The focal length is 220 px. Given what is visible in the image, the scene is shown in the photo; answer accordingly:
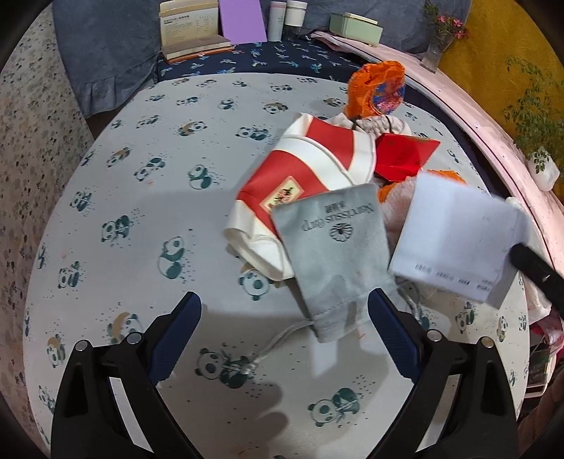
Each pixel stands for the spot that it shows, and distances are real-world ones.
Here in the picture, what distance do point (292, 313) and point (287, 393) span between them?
57 mm

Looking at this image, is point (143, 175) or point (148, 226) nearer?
point (148, 226)

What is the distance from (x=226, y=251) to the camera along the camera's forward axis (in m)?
0.158

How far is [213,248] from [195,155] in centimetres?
11.0

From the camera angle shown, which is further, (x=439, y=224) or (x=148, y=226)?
(x=148, y=226)

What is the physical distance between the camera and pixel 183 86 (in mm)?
303

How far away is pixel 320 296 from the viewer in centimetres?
13.3

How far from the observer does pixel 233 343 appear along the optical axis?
127 mm

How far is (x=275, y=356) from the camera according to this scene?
125 mm

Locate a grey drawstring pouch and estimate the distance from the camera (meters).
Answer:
[335, 247], 0.131 meters

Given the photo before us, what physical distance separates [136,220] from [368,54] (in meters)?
0.796

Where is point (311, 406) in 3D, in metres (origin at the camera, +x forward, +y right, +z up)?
(0.108, 0.019, -0.118)

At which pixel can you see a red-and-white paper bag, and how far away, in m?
[303, 177], 0.141 m

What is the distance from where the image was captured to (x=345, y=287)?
131mm

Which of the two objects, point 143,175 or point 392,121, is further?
point 392,121

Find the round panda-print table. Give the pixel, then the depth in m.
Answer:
(141, 177), 0.187 m

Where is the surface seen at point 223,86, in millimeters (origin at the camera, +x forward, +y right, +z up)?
(300, -101, 241)

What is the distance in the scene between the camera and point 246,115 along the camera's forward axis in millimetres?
252

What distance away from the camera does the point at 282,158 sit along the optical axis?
142 millimetres

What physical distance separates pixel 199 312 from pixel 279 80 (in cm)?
38.5
